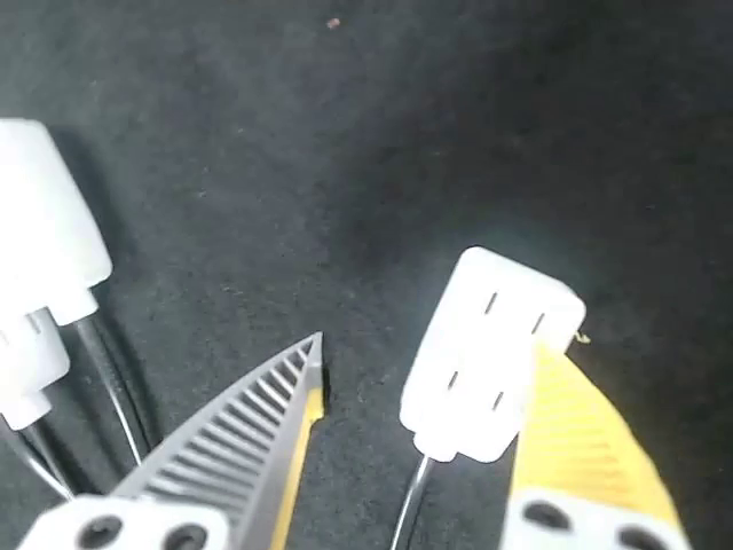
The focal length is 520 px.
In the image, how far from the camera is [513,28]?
5.17 inches

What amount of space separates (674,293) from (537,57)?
71 mm

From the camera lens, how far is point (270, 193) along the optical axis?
0.15m

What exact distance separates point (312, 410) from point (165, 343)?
0.232 feet

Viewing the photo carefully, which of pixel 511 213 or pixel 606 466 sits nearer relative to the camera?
pixel 606 466

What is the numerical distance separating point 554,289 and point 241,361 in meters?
0.09

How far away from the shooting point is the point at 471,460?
0.15m

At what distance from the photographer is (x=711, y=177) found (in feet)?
0.43

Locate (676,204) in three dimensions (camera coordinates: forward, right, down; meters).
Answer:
(0.134, 0.083, -0.016)

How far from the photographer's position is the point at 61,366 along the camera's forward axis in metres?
0.16

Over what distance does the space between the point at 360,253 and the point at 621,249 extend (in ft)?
0.23

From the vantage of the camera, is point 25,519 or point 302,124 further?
point 25,519

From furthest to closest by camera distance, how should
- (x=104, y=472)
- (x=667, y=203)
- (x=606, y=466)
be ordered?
(x=104, y=472) > (x=667, y=203) > (x=606, y=466)

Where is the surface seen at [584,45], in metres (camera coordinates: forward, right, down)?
(0.130, 0.057, -0.055)

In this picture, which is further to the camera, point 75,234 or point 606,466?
point 75,234

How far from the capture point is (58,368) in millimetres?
155

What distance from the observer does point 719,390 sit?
0.465ft

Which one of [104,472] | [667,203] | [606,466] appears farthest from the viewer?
[104,472]

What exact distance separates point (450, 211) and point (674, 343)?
0.07 m

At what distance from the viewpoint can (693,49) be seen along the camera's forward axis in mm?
127

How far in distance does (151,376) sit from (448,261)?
9.9 cm

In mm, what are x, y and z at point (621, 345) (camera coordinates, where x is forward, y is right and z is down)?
(143, 73, 21)

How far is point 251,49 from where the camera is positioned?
0.14 metres
